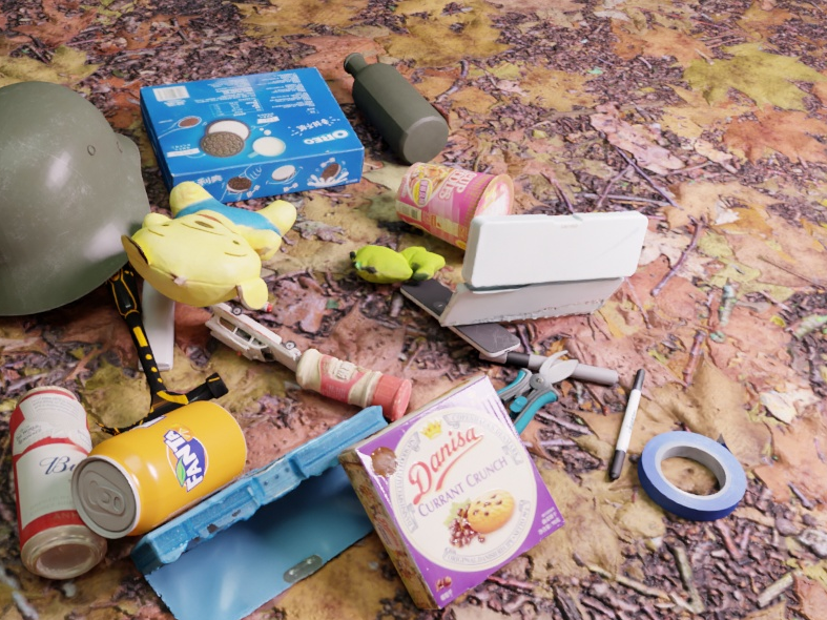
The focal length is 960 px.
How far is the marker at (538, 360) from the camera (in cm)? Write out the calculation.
Edge pixels: (481, 356), (618, 382)
Real span across the view ≈ 14.1 cm
Span in the image = √((618 - 481)² + (382 - 356)²) = 139 px
Distance = focal length × real span / span in the image = 960 × 14.1 / 139 = 97.4 cm
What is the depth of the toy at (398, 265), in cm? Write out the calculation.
Edge pixels: (351, 260), (445, 264)
Real span across the view ≈ 10.3 cm
Span in the image = √((445 - 351)² + (264 - 260)²) = 94 px
Distance = focal length × real span / span in the image = 960 × 10.3 / 94 = 105.2 cm
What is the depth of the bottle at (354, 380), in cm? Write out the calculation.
Edge pixels: (295, 367), (409, 404)
Real span across the view ≈ 11.4 cm
Span in the image = √((409 - 295)² + (404 - 367)²) = 120 px
Distance = focal length × real span / span in the image = 960 × 11.4 / 120 = 91.2 cm
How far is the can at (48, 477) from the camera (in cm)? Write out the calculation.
Edge pixels: (42, 386), (66, 579)
Real span across the view ≈ 16.5 cm
Span in the image = √((66 - 42)² + (579 - 386)²) = 194 px
Distance = focal length × real span / span in the image = 960 × 16.5 / 194 = 81.6 cm
